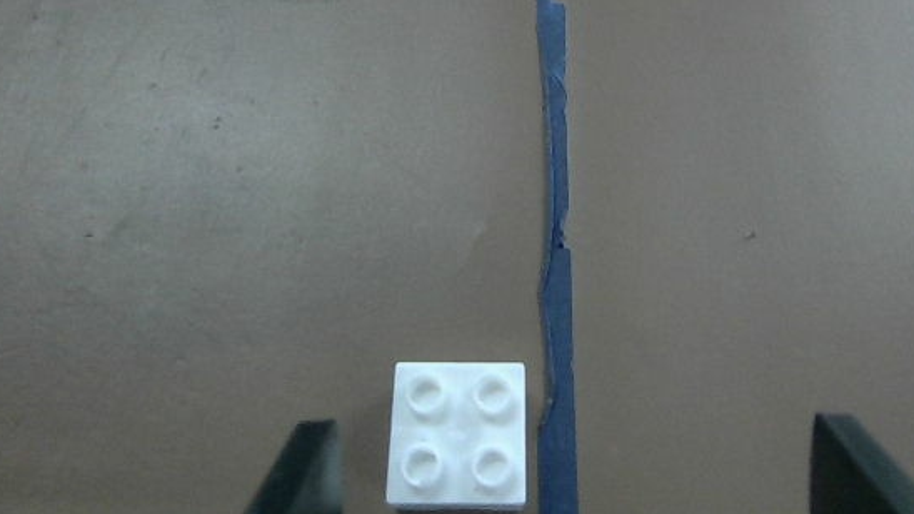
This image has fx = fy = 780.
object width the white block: 31 mm.
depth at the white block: 177 mm.
